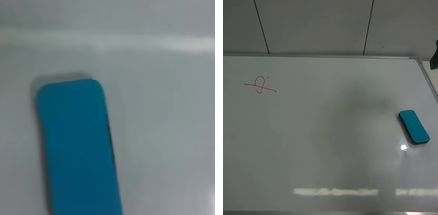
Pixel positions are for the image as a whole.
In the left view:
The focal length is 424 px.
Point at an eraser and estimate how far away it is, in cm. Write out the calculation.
Pixel: (77, 156)
Edge pixels: (41, 159), (112, 149)
Apparent size = √((112 − 41)² + (159 − 149)²) = 72 px
Real size ≈ 5.5 cm
Depth = focal length × real size ÷ apparent size = 424 × 5.5 ÷ 72 = 32.4 cm
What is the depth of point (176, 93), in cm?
33.2
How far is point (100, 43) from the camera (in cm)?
33.6
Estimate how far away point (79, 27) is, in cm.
33.8
